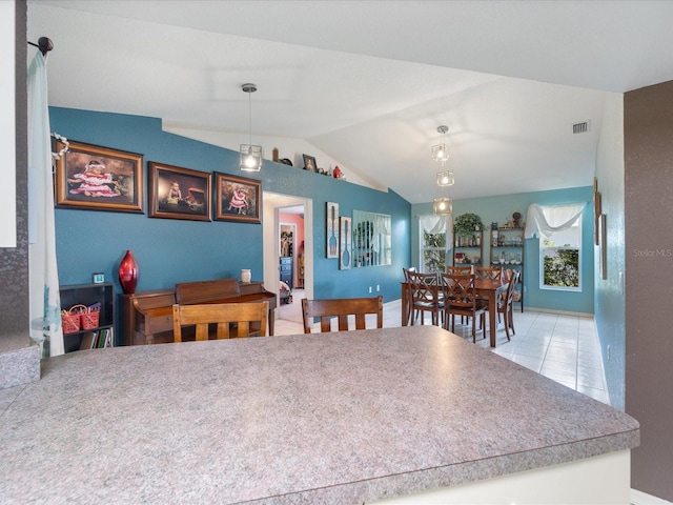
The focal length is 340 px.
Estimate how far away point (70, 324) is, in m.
2.60
